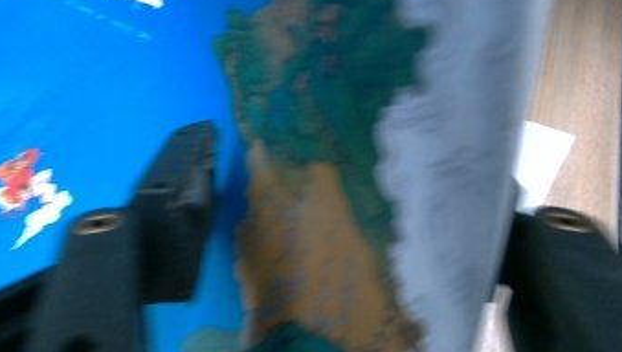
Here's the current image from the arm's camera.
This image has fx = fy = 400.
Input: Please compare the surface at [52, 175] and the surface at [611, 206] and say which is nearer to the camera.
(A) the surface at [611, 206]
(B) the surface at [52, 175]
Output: (B) the surface at [52, 175]
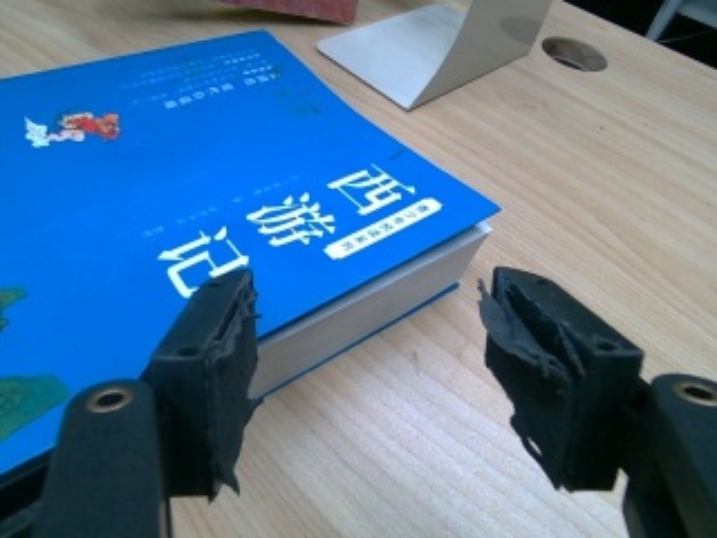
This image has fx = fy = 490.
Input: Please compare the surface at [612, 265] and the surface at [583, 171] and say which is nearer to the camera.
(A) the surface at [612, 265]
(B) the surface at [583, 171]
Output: (A) the surface at [612, 265]
